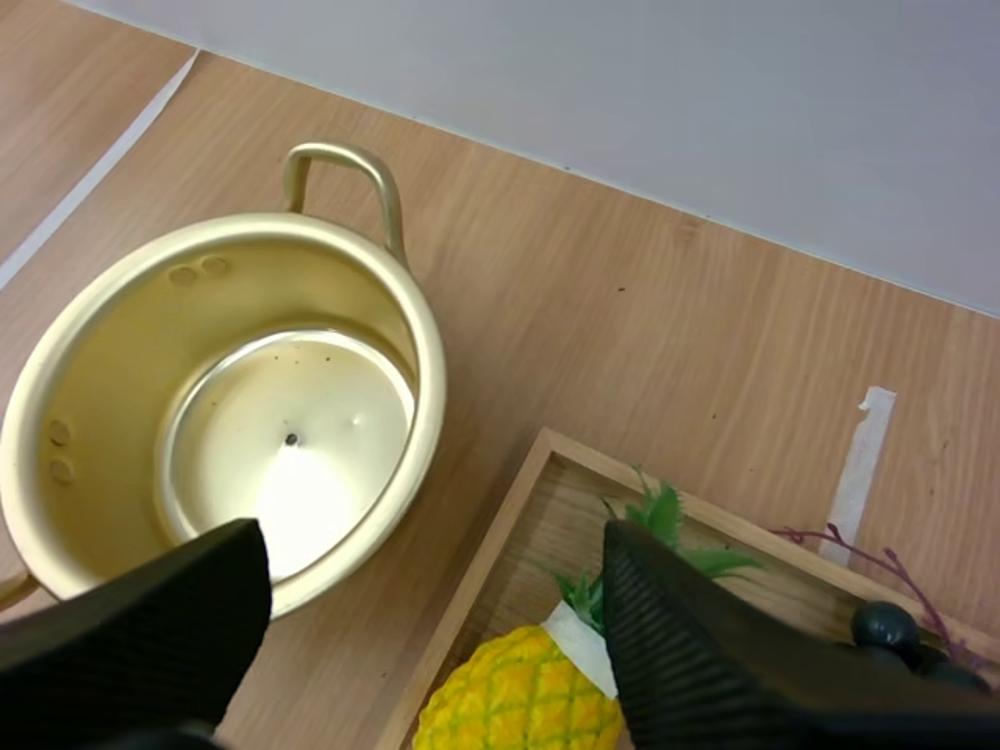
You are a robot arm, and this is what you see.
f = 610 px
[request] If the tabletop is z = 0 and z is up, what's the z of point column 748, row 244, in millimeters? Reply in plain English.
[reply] It's 0 millimeters up.
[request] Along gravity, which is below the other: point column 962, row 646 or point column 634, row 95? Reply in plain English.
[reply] It's point column 962, row 646.
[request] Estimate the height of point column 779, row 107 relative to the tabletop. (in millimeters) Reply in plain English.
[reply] It's 79 millimeters up.
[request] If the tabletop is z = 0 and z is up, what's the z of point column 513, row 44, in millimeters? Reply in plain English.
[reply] It's 71 millimeters up.
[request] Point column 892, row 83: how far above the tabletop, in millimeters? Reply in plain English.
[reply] It's 102 millimeters up.
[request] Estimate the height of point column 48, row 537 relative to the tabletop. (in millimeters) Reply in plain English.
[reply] Its height is 69 millimeters.
